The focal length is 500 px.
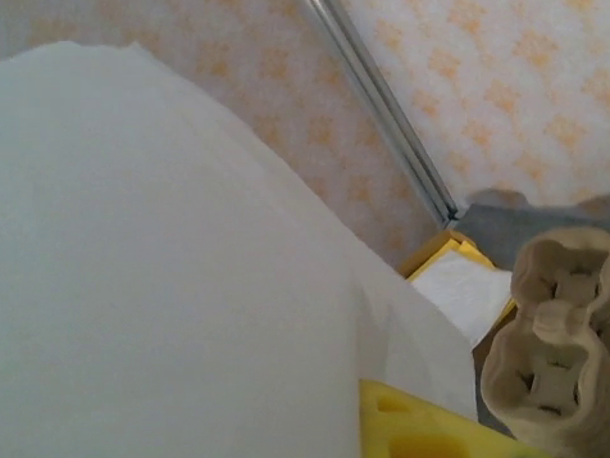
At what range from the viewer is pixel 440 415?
0.074m

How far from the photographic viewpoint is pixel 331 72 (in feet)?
2.555

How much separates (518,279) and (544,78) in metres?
0.260

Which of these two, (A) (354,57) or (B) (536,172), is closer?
(B) (536,172)

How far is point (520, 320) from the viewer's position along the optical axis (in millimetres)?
483

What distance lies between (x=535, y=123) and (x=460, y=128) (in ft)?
0.438

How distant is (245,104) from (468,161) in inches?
14.66

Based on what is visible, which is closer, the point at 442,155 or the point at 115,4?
the point at 115,4

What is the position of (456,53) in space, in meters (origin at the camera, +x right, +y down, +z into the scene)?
(0.206, -0.238, 0.655)

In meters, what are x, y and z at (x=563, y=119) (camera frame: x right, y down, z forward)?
(0.333, -0.141, 0.613)

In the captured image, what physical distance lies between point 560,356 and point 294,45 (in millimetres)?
547

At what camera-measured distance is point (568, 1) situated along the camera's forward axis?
0.495 metres

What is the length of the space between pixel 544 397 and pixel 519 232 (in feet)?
1.200

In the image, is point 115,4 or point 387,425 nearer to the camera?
point 387,425

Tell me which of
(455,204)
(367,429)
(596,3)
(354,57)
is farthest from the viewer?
(455,204)

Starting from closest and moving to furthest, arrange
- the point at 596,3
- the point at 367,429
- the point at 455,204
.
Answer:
the point at 367,429, the point at 596,3, the point at 455,204

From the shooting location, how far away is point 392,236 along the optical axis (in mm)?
899

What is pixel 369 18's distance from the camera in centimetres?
72.1

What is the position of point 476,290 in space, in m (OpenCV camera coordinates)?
(0.234, 0.084, 0.669)

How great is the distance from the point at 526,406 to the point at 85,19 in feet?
2.077

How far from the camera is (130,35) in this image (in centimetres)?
62.2

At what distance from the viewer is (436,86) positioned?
0.731 metres

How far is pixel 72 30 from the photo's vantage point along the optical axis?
1.934 ft
